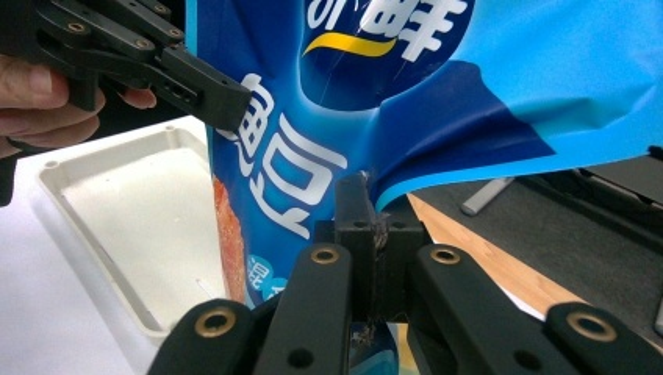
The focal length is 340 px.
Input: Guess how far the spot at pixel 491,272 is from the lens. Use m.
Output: The photo places the spot at pixel 491,272 at a depth of 0.461 m.
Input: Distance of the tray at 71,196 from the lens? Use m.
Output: In camera coordinates, the tray at 71,196 has a depth of 0.448 m.
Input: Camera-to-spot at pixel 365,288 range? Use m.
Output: The spot at pixel 365,288 is at a depth of 0.080 m.
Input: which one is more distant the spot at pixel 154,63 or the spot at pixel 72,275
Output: Of the pair the spot at pixel 154,63 and the spot at pixel 72,275, the one farther out is the spot at pixel 72,275.
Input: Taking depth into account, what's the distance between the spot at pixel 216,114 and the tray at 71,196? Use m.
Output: From the spot at pixel 216,114 to the tray at 71,196 it is 0.429 m.
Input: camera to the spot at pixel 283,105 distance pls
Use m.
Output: The camera depth at the spot at pixel 283,105 is 0.138 m.
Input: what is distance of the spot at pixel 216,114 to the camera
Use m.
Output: Looking through the camera, the spot at pixel 216,114 is about 0.142 m away.
